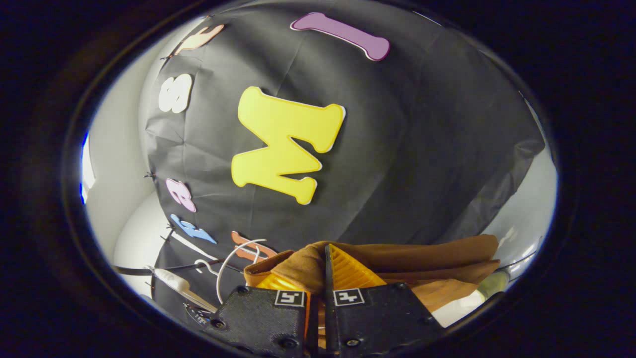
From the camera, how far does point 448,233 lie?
625 millimetres

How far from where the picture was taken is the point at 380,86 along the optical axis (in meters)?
0.336

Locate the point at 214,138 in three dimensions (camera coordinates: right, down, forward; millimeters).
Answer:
(-352, -171, 439)

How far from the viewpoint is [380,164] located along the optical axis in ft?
1.482

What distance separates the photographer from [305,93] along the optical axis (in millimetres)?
361

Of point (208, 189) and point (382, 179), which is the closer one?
point (382, 179)

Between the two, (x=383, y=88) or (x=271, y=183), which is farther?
(x=271, y=183)

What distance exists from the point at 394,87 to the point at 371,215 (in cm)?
48.4

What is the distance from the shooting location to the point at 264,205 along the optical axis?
21.82 inches

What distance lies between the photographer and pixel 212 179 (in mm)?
524

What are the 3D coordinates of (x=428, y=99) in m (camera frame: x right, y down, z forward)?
(0.335, -0.288, 0.336)

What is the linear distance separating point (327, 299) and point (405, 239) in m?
0.705

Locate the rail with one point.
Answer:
(133,271)

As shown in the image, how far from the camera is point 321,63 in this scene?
313mm

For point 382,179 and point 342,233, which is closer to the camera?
point 382,179

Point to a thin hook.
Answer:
(219, 274)

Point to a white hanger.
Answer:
(179, 285)

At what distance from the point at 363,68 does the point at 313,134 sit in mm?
264

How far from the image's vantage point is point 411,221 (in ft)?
1.831

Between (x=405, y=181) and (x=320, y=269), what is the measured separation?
1.567ft
